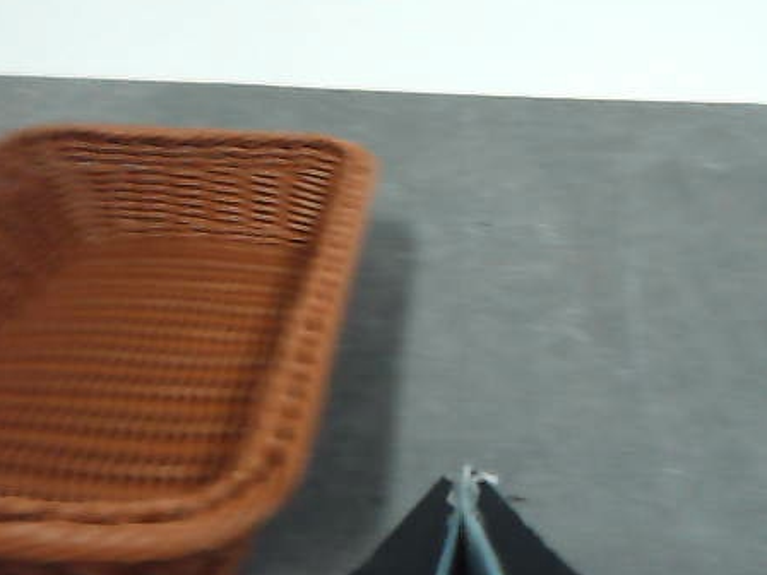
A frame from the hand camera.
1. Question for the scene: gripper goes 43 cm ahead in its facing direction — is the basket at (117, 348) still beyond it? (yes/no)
No
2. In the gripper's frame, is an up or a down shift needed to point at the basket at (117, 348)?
Down
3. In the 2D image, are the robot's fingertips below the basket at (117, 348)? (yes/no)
Yes
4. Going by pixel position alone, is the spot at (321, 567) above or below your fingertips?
Below
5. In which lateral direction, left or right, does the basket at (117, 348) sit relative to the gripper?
Left
